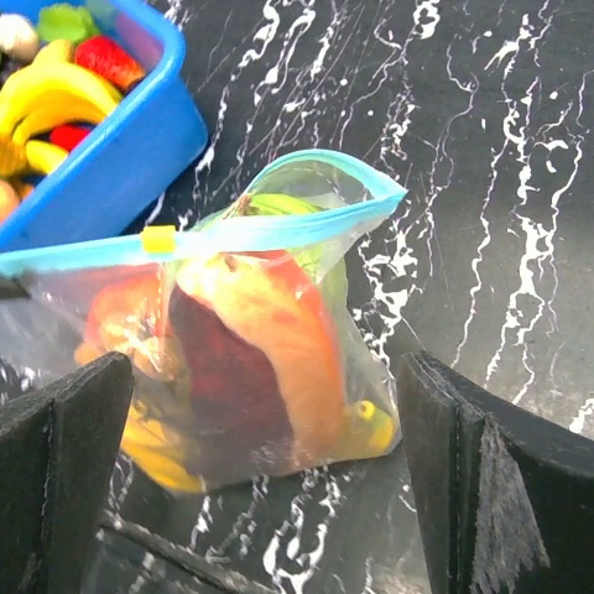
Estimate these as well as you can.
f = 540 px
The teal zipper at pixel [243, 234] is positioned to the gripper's left.
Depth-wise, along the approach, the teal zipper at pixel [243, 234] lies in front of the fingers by 8.0 centimeters.
